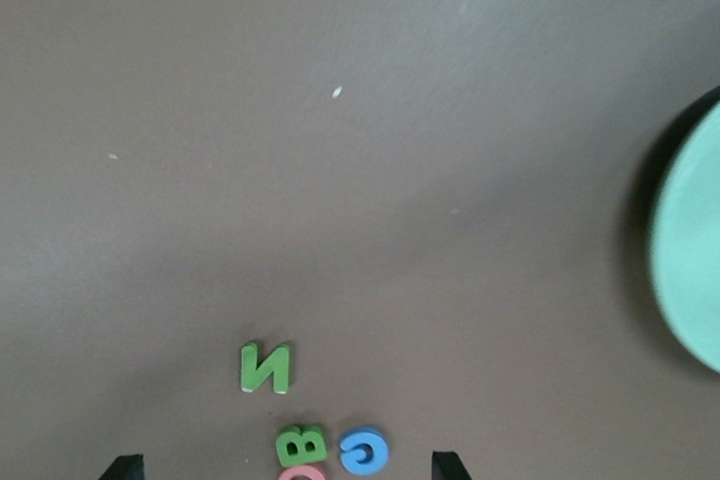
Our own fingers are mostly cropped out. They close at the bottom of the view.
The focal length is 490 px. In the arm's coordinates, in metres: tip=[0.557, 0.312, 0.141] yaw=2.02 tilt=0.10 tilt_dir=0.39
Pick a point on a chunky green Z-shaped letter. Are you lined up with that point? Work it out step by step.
Chunky green Z-shaped letter: pixel (273, 367)
Spot straight below the gripper: (301, 329)
Gap right in the picture ≈ -0.018 m
Gap up in the picture ≈ -0.024 m
Picture right, in the arm's axes = (cos(yaw), sin(yaw)) = (cos(2.02), sin(2.02)) = (-0.434, 0.901)
Picture up, in the arm's axes = (-sin(yaw), cos(yaw)) = (-0.901, -0.434)
Move = gap right · picture right + gap up · picture up = -0.018 · (-0.434, 0.901) + (-0.024) · (-0.901, -0.434) = (0.029, -0.006) m
Target = tip + move = (0.557, 0.312) + (0.029, -0.006) = (0.586, 0.306) m
Length of the move = √(0.029² + (-0.006)²) = 0.030 m
Lined up (within 0.02 m)? 0.030 ≥ 0.02, so no
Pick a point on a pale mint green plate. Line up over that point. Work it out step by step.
Pale mint green plate: pixel (685, 234)
Spot straight below the gripper: (301, 329)
Gap right in the picture ≈ 0.234 m
Gap up in the picture ≈ 0.058 m
Picture right, in the arm's axes = (cos(yaw), sin(yaw)) = (cos(2.02), sin(2.02)) = (-0.434, 0.901)
Picture up, in the arm's axes = (-sin(yaw), cos(yaw)) = (-0.901, -0.434)
Move = gap right · picture right + gap up · picture up = 0.234 · (-0.434, 0.901) + 0.058 · (-0.901, -0.434) = (-0.154, 0.186) m
Target = tip + move = (0.557, 0.312) + (-0.154, 0.186) = (0.403, 0.498) m
Length of the move = √((-0.154)² + 0.186²) = 0.241 m
Lined up already (within 0.02 m)? 0.241 ≥ 0.02, so no
